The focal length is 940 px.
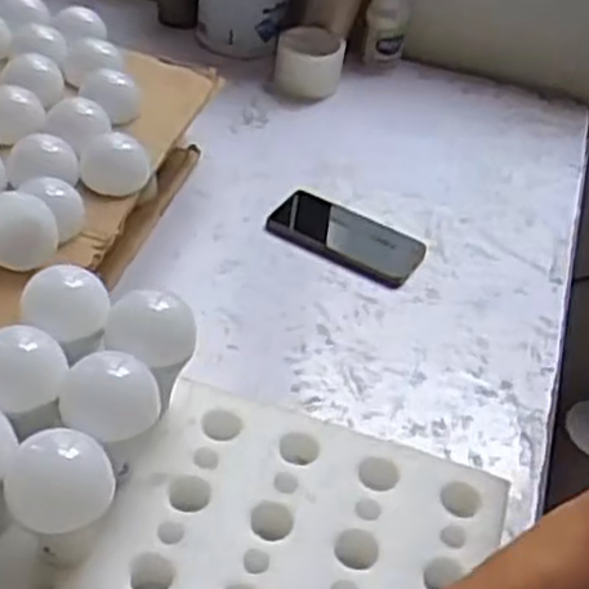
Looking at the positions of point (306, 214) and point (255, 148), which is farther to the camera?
point (255, 148)

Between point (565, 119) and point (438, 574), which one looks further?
point (565, 119)

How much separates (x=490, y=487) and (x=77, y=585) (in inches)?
12.01

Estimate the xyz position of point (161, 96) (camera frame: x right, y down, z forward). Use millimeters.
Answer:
(-145, -216, 1021)

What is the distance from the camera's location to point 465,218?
1.121 meters

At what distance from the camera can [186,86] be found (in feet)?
3.457

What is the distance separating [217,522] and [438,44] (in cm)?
90.7

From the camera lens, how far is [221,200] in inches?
42.61

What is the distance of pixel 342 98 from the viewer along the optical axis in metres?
1.281

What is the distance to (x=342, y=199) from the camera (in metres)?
1.083

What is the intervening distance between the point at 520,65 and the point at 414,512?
2.851 feet

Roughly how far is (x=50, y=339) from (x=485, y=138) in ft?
2.494

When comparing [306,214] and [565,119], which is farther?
[565,119]

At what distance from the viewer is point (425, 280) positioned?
1.014 metres

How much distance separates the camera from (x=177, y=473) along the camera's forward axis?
0.677 m

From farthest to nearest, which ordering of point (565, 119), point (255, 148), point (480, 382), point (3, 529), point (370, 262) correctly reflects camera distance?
point (565, 119) → point (255, 148) → point (370, 262) → point (480, 382) → point (3, 529)

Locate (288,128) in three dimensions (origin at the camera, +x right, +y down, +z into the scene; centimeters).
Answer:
(-0.9, -21.3, 121.9)

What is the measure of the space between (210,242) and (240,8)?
1.466 ft

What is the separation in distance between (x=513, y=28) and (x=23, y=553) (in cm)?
103.0

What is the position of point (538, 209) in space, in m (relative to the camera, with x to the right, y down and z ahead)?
(0.289, -0.101, 1.151)

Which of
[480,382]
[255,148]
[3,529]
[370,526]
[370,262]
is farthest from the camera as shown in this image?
[255,148]

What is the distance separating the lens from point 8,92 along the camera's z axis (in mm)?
914

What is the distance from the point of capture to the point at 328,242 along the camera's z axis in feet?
3.396
